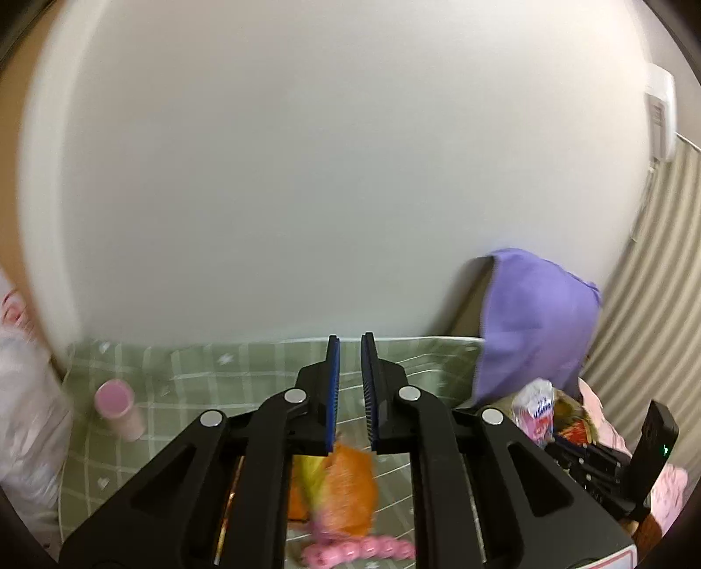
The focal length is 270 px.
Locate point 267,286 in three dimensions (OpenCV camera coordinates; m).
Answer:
(-0.093, 0.007, 0.303)

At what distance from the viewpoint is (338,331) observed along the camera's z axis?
1.263ft

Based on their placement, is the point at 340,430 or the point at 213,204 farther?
the point at 340,430

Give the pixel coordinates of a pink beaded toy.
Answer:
[359, 546]

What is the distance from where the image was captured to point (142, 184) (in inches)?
7.42

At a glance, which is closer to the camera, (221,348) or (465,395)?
(221,348)

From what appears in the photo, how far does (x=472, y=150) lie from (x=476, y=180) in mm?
45

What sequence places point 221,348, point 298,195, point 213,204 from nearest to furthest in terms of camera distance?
1. point 213,204
2. point 298,195
3. point 221,348

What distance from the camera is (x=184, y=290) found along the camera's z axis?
264 mm

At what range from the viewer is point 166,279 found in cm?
24.9

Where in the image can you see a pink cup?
(116, 407)

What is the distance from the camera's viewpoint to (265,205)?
253 mm

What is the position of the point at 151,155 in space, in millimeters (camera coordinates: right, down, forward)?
(-181, -116, 179)

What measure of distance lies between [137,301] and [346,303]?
272 millimetres

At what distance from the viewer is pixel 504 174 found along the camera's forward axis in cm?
34.4

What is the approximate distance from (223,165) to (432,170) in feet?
0.77

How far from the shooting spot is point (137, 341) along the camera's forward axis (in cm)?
26.9

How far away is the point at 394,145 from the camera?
0.27 metres

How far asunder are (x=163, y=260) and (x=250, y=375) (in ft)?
0.62
